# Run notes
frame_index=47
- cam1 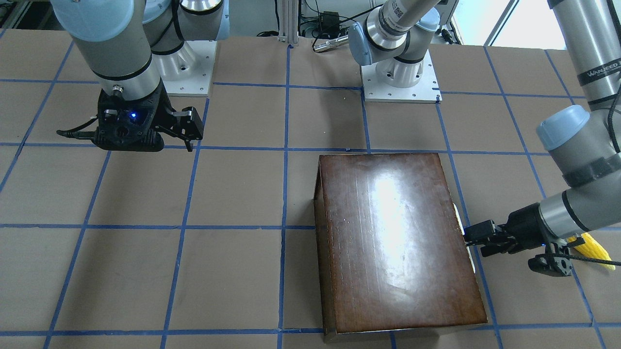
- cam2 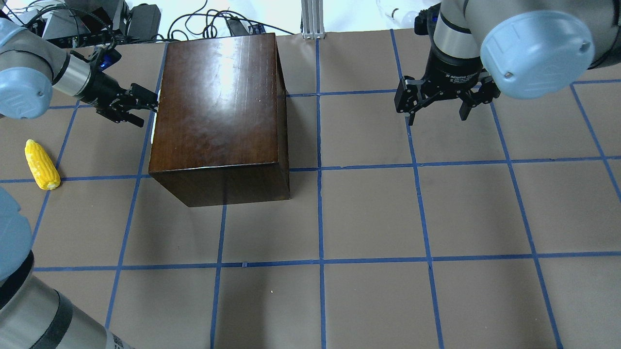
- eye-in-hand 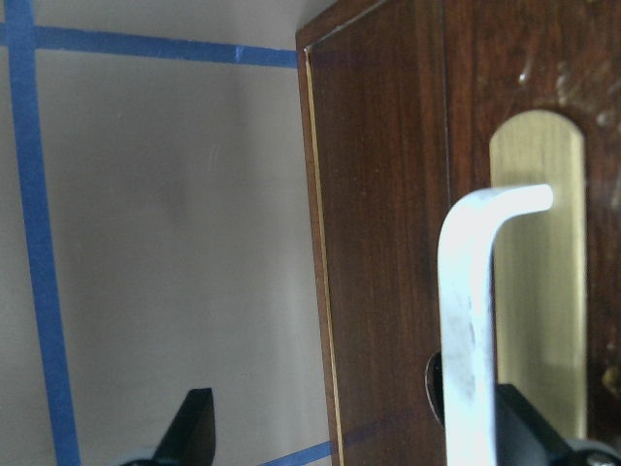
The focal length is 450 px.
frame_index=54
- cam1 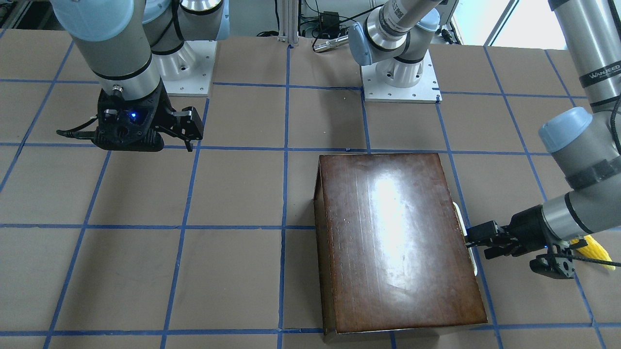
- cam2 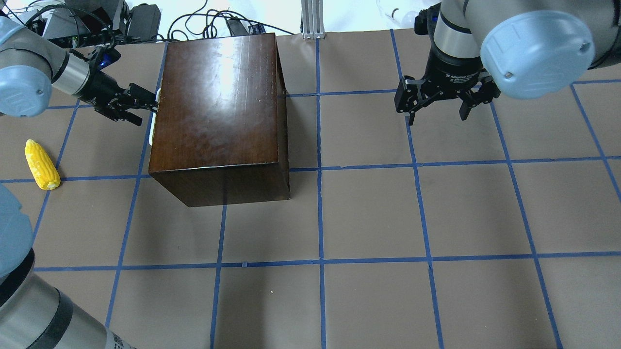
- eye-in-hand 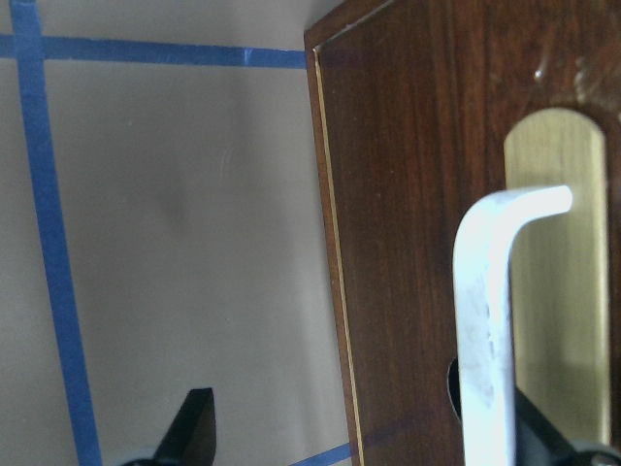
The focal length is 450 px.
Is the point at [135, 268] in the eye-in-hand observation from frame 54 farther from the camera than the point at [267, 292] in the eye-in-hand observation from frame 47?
nope

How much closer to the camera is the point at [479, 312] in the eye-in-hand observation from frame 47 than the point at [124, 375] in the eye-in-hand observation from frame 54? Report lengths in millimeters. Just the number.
104

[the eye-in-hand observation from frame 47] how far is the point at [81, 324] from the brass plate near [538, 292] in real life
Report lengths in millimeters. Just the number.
200

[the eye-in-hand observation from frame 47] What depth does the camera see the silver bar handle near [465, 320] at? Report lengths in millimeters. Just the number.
123

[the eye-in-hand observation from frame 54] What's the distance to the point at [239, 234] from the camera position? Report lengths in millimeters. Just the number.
248

